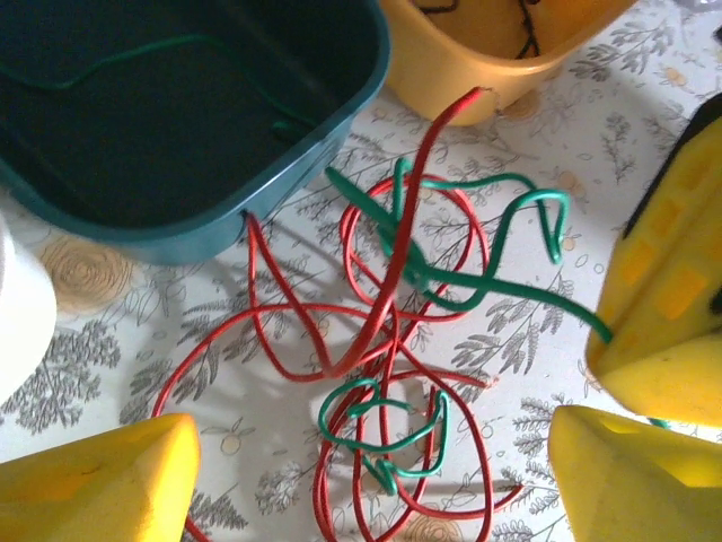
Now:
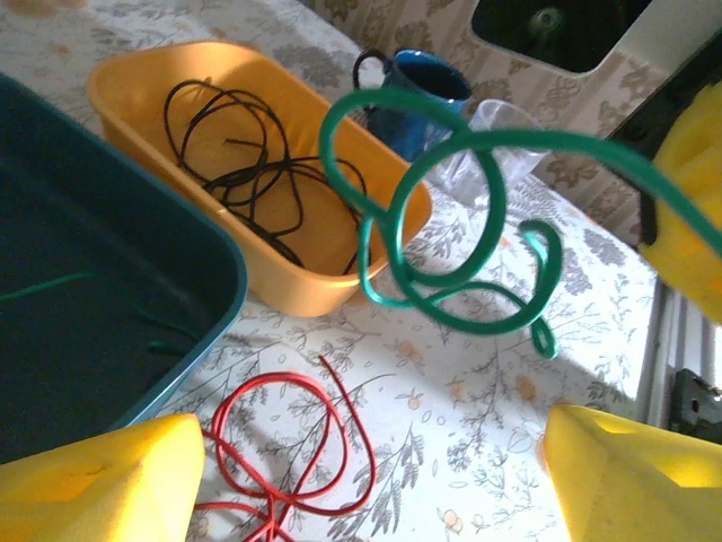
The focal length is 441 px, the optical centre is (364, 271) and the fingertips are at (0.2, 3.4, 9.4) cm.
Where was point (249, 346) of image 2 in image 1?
[382, 151]
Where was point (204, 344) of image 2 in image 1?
[330, 124]
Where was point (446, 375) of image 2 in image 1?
[613, 218]
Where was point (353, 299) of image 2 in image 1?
[511, 111]
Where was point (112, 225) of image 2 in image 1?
out of view
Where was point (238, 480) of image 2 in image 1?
[362, 290]
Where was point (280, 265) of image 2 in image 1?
[431, 37]
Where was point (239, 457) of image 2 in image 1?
[364, 267]
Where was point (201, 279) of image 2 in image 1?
[331, 59]
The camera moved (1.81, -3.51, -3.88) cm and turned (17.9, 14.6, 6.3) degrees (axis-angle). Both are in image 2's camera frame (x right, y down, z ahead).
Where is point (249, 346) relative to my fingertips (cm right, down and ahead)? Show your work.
In image 1: (382, 151)
Lens distortion: small
Without the rotation = (382, 151) rotated by (-17.9, -14.6, -6.3) degrees = (263, 296)
Parallax in y = 296 - 346 = -50 px
Pixels from centre = 296 - 271 = 25 px
Depth = (focal length * move down - pixels from centre * move ahead) / parallax = (441 * (-3.51) - 25 * (-3.88)) / (-50) = (-1547.91 - (-97)) / (-50) = -1450.91 / (-50) = 29.0 cm
Right of the camera = (x - centre x) * depth / focal length = (249 - 364) * 29.0 / 441 = -7.6 cm
Down from the camera = (y - centre y) * depth / focal length = (346 - 271) * 29.0 / 441 = 4.9 cm
Offset = (right, down, depth) - fingertips = (-7.6, 4.9, 29.0) - (0.2, 3.4, 9.4) = (-7.8, 1.5, 19.6) cm
Is that point where the fingertips would close? no
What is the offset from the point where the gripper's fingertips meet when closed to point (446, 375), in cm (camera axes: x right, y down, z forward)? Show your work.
In image 1: (613, 218)
Lens distortion: small
Without the rotation = (613, 218) rotated by (-17.9, -14.6, -6.3) degrees = (482, 337)
Parallax in y = 337 - 375 = -38 px
Pixels from centre = 337 - 271 = 66 px
Depth = (focal length * move down - pixels from centre * move ahead) / parallax = (441 * (-3.51) - 66 * (-3.88)) / (-38) = (-1547.91 - (-256.08)) / (-38) = -1291.83 / (-38) = 34.0 cm
Right of the camera = (x - centre x) * depth / focal length = (446 - 364) * 34.0 / 441 = 6.3 cm
Down from the camera = (y - centre y) * depth / focal length = (375 - 271) * 34.0 / 441 = 8.0 cm
Offset = (right, down, depth) - fingertips = (6.3, 8.0, 34.0) - (0.2, 3.4, 9.4) = (6.1, 4.6, 24.6) cm
Is that point where the fingertips would close? no
